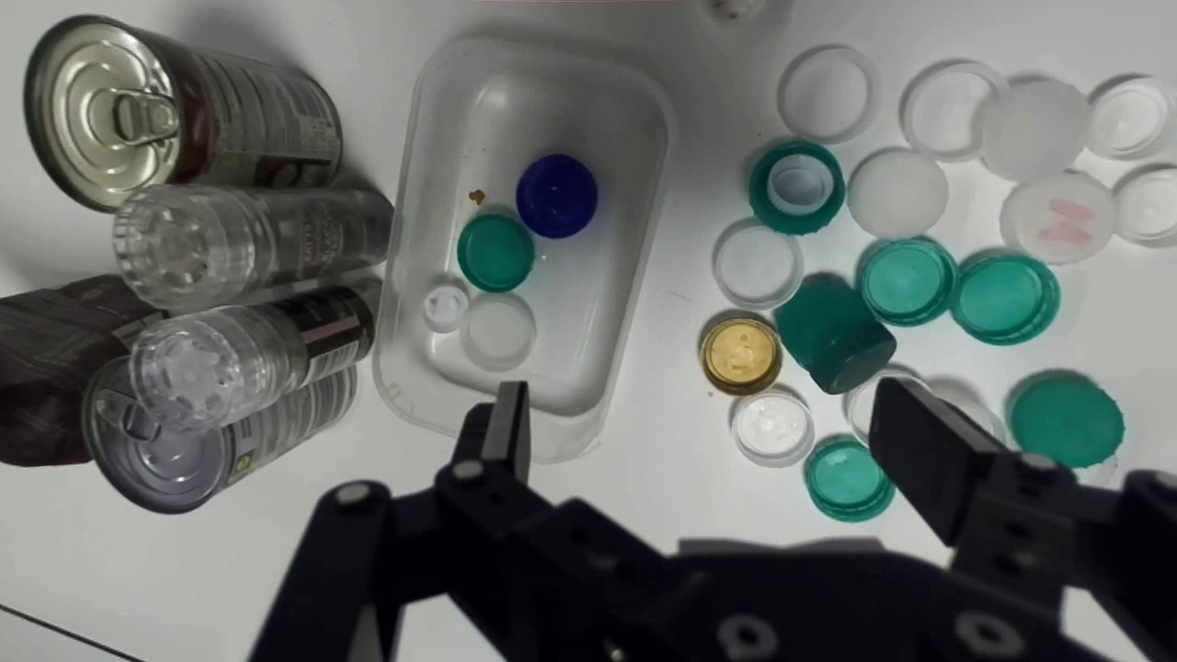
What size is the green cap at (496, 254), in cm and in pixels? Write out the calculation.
Physical size ≈ 3.9 cm
Endpoints: (496, 215), (496, 291)
Size in pixels = 291 − 215 = 76 px
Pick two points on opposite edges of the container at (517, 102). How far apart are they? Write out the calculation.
Physical size ≈ 13.3 cm
Endpoints: (401, 219), (642, 274)
Size in pixels = √((642 − 401)² + (274 − 219)²) = 247 px
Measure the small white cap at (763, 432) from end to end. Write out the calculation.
Physical size ≈ 3.9 cm
Endpoints: (737, 441), (812, 418)
Size in pixels = √((812 − 737)² + (441 − 418)²) = 78 px
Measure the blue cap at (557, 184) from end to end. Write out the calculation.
Physical size ≈ 4.1 cm
Endpoints: (557, 154), (557, 238)
Size in pixels = 238 − 154 = 84 px
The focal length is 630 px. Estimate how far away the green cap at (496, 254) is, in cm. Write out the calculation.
Distance from the camera = focal length × physical size ÷ size in pixels = 630 × 3.9 ÷ 76 = 32.3 cm
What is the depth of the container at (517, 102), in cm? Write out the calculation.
Distance from the camera = focal length × physical size ÷ size in pixels = 630 × 13.3 ÷ 247 = 33.9 cm
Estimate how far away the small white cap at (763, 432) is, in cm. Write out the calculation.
Distance from the camera = focal length × physical size ÷ size in pixels = 630 × 3.9 ÷ 78 = 31.5 cm
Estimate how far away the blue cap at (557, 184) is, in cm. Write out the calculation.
Distance from the camera = focal length × physical size ÷ size in pixels = 630 × 4.1 ÷ 84 = 30.8 cm
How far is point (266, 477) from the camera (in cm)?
40.2
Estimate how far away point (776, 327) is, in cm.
30.7
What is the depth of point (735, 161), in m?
0.297
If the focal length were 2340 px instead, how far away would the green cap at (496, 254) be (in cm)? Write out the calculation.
Distance from the camera = focal length × physical size ÷ size in pixels = 2340 × 3.9 ÷ 76 = 120.1 cm
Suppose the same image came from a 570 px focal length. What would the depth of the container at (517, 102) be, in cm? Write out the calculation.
Distance from the camera = focal length × physical size ÷ size in pixels = 570 × 13.3 ÷ 247 = 30.7 cm
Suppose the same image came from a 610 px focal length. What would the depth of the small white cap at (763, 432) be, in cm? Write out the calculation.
Distance from the camera = focal length × physical size ÷ size in pixels = 610 × 3.9 ÷ 78 = 30.5 cm
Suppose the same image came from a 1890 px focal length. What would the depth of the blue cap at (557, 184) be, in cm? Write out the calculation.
Distance from the camera = focal length × physical size ÷ size in pixels = 1890 × 4.1 ÷ 84 = 92.2 cm
